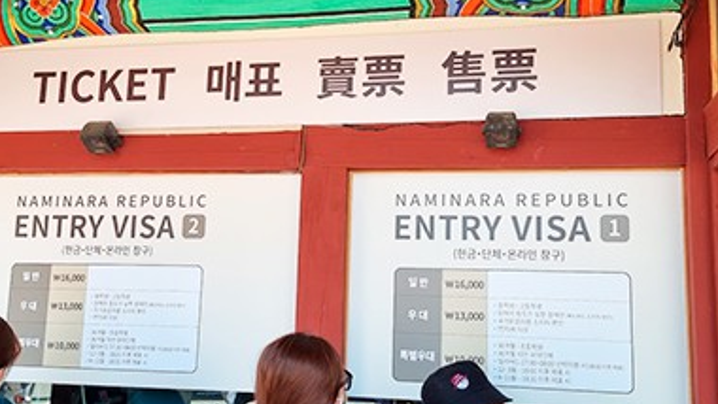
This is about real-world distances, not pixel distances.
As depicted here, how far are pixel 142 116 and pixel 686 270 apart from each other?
1.81 meters

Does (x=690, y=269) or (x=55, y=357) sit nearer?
(x=690, y=269)

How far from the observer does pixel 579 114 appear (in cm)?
251

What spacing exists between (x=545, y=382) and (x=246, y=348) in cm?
94

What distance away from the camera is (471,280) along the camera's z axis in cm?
252

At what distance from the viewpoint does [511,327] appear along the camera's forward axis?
246 cm

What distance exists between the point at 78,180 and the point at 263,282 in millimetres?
774

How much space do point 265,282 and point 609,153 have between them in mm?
1143

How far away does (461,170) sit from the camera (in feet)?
8.40

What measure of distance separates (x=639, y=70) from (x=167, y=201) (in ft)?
5.17

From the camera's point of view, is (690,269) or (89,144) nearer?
(690,269)

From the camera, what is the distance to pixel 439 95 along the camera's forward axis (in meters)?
2.62

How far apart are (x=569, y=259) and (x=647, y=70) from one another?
611 millimetres

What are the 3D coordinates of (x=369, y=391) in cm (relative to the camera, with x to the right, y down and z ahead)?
(3, 58, 254)

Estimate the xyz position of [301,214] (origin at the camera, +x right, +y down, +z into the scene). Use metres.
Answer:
(-0.19, 0.04, 2.63)

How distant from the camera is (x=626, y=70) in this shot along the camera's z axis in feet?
8.20

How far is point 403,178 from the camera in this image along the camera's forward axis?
8.58 feet

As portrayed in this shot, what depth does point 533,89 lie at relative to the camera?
2557mm

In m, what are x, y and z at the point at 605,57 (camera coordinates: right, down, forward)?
(0.75, -0.44, 2.53)

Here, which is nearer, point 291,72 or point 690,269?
point 690,269

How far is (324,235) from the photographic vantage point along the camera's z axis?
8.49ft
